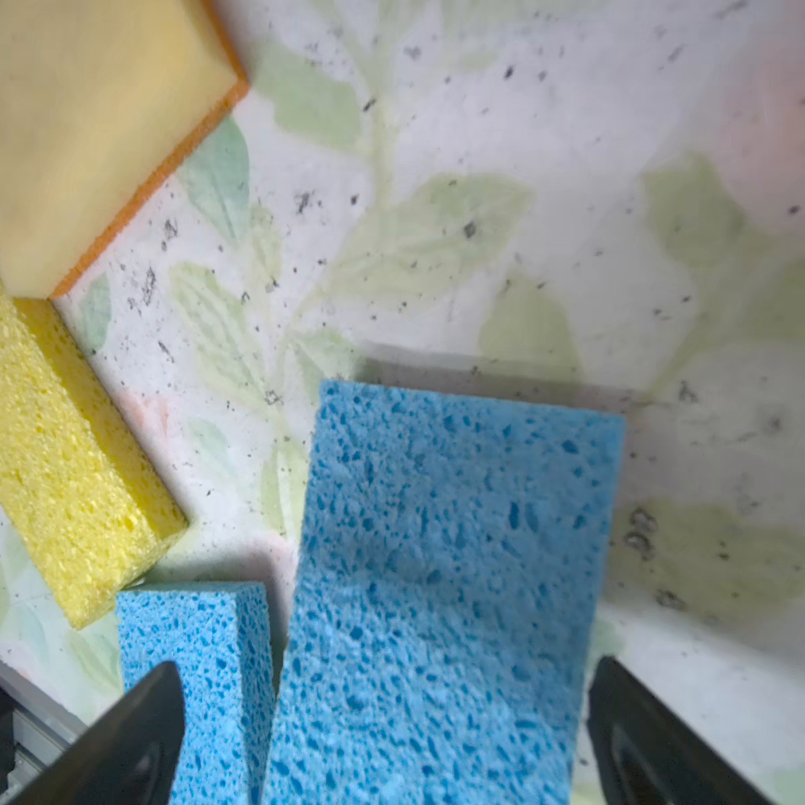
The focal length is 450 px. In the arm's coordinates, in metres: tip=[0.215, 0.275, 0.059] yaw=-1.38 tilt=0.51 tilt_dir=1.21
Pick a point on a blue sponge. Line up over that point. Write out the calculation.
Blue sponge: pixel (451, 557)
Spot straight below the gripper: (406, 642)
Offset right in the image: about 0.008 m
Offset up in the image: about 0.020 m
Image right, in the arm's axes = (cos(yaw), sin(yaw)) = (cos(-1.38), sin(-1.38)) = (0.190, -0.982)
Image up, in the arm's axes = (-sin(yaw), cos(yaw)) = (0.982, 0.190)
Move = offset right * image right + offset up * image up = 0.008 * (0.190, -0.982) + 0.020 * (0.982, 0.190) = (0.021, -0.004) m
Target = tip + move = (0.215, 0.275) + (0.021, -0.004) = (0.236, 0.271) m
Distance to move = sqrt(0.021^2 + (-0.004)^2) = 0.021 m
Already lined up (within 0.02 m)? 0.021 >= 0.02, so no
